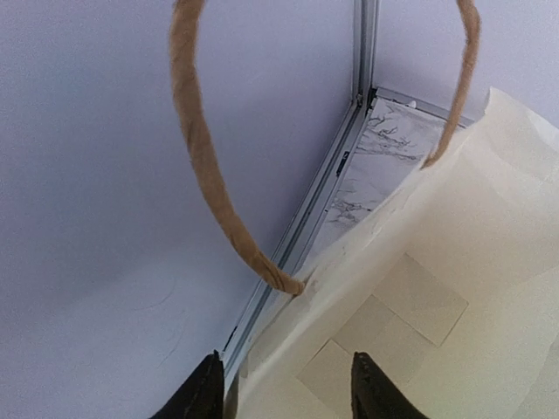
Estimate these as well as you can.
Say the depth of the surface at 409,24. 34.5 centimetres
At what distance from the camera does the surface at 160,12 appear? 11.8 centimetres
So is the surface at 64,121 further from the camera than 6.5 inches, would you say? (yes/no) no
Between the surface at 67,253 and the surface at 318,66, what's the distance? 31.9 centimetres
